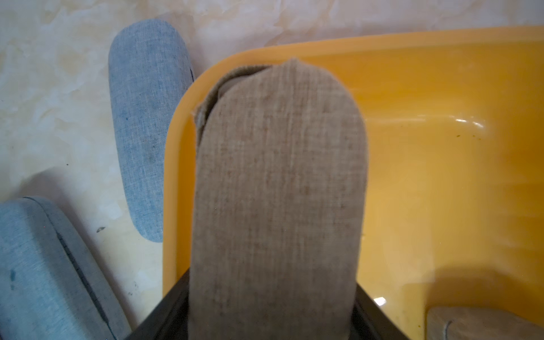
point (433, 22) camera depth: 17.2cm
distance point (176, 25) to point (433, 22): 23.8cm
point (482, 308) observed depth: 14.1cm
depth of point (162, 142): 13.4cm
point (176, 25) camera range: 18.2cm
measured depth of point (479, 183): 15.1cm
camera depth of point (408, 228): 15.3cm
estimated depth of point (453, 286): 14.7cm
